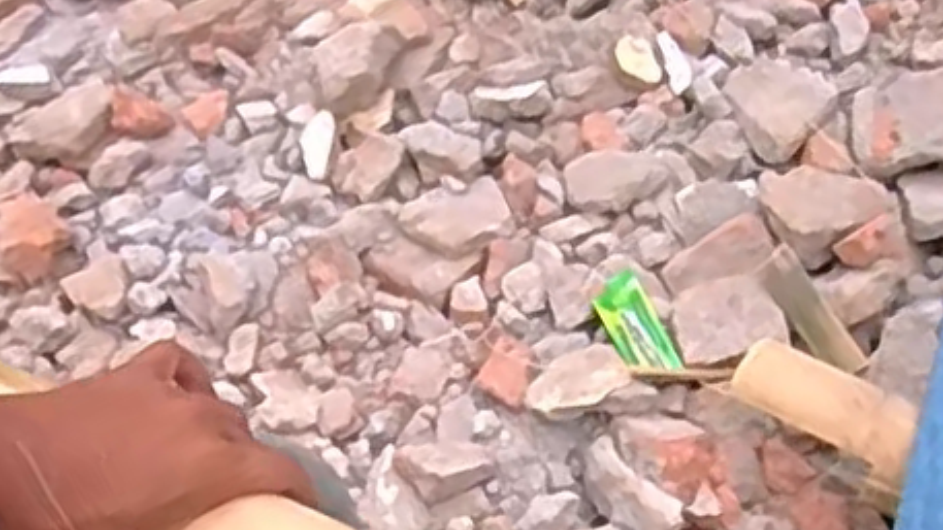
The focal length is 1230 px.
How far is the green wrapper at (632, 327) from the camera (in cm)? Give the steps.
Endpoints: (615, 273), (671, 373)
Real size ≈ 8.2 cm
Size in the image = √((671 - 615)² + (373 - 273)²) = 115 px
Depth = focal length · real size / size in the image = 1230 · 8.2 / 115 = 87.7 cm
